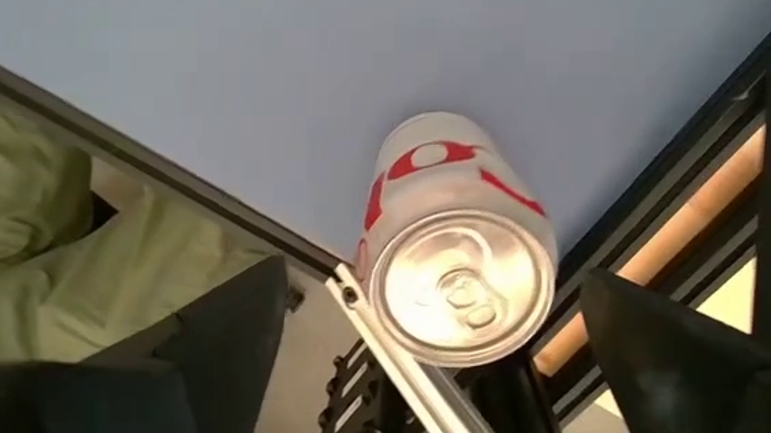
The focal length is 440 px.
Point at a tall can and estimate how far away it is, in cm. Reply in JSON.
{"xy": [455, 261], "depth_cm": 13.0}
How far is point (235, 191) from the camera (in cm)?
24.5
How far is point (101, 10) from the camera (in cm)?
21.2
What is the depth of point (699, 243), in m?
0.24
